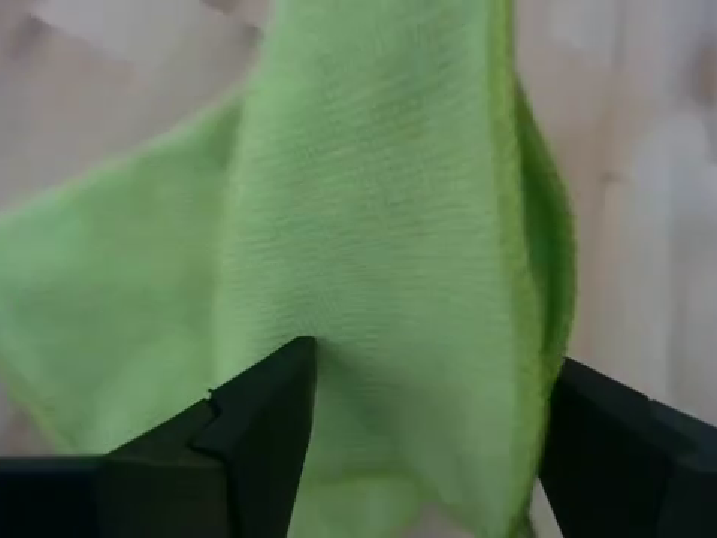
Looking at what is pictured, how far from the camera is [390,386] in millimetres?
103

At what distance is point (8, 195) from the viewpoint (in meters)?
0.163

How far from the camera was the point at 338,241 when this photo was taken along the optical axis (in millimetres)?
99

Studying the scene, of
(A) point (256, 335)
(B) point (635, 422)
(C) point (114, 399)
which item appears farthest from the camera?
(C) point (114, 399)

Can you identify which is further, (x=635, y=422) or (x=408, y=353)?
(x=408, y=353)

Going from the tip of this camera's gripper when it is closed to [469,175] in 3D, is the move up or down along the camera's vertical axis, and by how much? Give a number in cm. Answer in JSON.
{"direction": "up", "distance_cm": 3.5}

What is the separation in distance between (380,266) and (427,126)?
0.028m

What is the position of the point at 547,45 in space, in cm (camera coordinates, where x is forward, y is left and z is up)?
(27.5, -10.9, 12.9)

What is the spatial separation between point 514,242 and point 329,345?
49 millimetres

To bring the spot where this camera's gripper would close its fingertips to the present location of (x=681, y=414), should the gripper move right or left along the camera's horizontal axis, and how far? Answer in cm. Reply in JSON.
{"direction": "right", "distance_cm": 3.4}

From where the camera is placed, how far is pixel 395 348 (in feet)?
0.323

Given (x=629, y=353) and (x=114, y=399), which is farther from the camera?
(x=629, y=353)

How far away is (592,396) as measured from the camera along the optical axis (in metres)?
0.074

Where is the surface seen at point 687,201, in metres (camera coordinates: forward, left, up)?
(0.267, -0.186, 0.039)

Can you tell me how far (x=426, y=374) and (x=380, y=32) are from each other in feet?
0.205

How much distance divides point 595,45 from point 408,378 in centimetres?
28.1

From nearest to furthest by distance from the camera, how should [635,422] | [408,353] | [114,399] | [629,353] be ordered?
[635,422] < [408,353] < [114,399] < [629,353]

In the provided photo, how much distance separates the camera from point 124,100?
0.612 feet

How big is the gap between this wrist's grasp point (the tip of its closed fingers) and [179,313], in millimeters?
91

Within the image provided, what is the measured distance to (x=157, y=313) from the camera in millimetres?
162

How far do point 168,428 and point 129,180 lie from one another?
13.4 cm

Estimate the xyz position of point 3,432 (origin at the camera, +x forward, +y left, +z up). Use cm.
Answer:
(14.1, 10.3, -4.7)

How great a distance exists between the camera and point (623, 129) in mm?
271

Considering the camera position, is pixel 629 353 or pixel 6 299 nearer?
pixel 6 299

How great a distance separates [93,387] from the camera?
15.1cm

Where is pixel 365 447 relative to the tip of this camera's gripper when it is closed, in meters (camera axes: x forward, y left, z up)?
(0.008, 0.011, -0.023)

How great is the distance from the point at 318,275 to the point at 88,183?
0.372 feet
